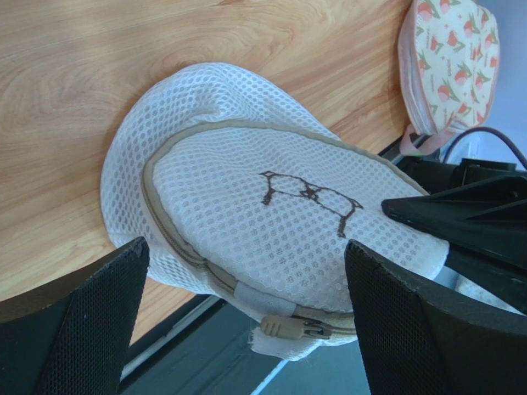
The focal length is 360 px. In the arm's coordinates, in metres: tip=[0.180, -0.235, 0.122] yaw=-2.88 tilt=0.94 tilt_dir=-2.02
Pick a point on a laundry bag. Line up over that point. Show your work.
Laundry bag: pixel (248, 195)
Spot straight below the gripper: (233, 241)
Error right in the image ≈ 0.022 m
Error up in the image ≈ 0.015 m
Image right, in the arm's axes = (cos(yaw), sin(yaw)) = (cos(-2.88), sin(-2.88)) = (-0.966, -0.259)
Image up, in the arm's axes = (-sin(yaw), cos(yaw)) = (0.259, -0.966)
Move = error right × image right + error up × image up = 0.022 × (-0.966, -0.259) + 0.015 × (0.259, -0.966) = (-0.017, -0.020) m
New position = tip + move = (0.180, -0.235) + (-0.017, -0.020) = (0.163, -0.255) m
Length of the move = √((-0.017)² + (-0.020)²) = 0.026 m
Lined up before moving (within 0.02 m)? 0.026 ≥ 0.02, so no
